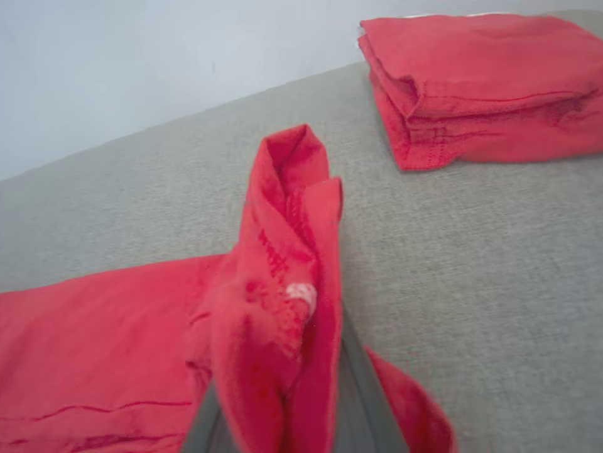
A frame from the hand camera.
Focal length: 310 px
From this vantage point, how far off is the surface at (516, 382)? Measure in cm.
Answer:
10.5 centimetres
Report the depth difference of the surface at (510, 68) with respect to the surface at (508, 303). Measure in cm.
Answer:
4.8 centimetres
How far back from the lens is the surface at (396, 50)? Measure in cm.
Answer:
21.1 centimetres
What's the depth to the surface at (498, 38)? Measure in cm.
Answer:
19.6 centimetres
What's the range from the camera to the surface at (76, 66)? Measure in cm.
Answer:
49.6 centimetres
